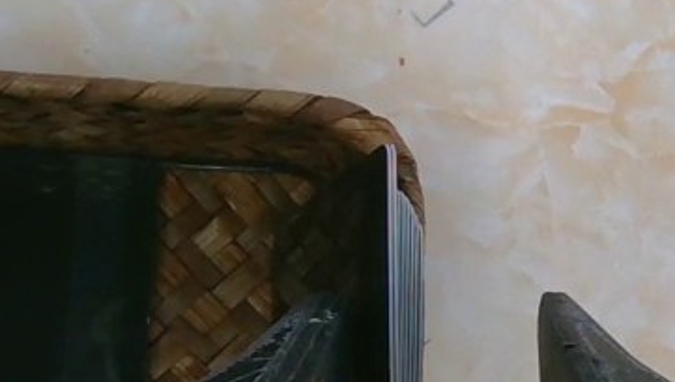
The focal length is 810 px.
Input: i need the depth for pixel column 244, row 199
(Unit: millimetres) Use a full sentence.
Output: From the viewpoint of this photo, pixel column 244, row 199 is 224 mm away.
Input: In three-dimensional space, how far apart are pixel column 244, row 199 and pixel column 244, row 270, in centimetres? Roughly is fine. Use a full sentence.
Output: The real-world distance between pixel column 244, row 199 and pixel column 244, row 270 is approximately 2 cm.
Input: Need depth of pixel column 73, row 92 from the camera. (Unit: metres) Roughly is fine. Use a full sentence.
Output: Looking through the camera, pixel column 73, row 92 is about 0.15 m away.
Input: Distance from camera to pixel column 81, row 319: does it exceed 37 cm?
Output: no
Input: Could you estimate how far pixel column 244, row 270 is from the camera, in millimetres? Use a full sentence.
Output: Along the camera's viewing axis, pixel column 244, row 270 is 222 mm out.
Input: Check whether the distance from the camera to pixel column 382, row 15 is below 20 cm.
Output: no
